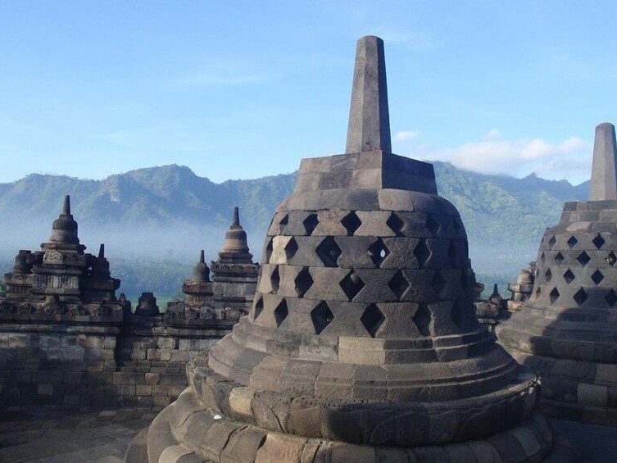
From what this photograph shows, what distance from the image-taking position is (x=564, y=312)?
7254mm

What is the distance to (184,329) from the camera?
32.1 ft

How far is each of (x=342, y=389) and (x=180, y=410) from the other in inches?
61.4

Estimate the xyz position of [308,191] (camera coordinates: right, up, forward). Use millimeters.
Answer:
(0, 351, 4746)

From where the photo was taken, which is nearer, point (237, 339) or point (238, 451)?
point (238, 451)

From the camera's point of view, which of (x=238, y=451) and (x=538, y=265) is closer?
(x=238, y=451)

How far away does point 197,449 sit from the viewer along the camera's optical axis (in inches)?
160

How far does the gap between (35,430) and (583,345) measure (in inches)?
293

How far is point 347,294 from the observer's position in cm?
417

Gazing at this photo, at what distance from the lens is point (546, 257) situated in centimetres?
779

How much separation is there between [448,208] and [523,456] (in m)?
2.00

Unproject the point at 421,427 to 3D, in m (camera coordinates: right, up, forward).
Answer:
(0.75, -1.30, 3.60)

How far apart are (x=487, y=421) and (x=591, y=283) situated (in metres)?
4.27

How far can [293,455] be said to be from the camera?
12.0ft

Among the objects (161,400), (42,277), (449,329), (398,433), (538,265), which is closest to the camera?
(398,433)

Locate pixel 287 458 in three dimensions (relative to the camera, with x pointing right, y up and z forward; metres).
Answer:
(-0.14, -1.53, 3.66)

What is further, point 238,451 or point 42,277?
point 42,277

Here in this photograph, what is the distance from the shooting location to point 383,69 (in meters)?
4.89

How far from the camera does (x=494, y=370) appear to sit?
4.20 metres

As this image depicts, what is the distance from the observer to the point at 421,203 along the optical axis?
14.5 ft

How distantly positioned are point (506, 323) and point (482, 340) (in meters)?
3.88

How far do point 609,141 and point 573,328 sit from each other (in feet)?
9.41

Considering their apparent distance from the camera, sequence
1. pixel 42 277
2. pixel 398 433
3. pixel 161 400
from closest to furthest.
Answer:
1. pixel 398 433
2. pixel 161 400
3. pixel 42 277
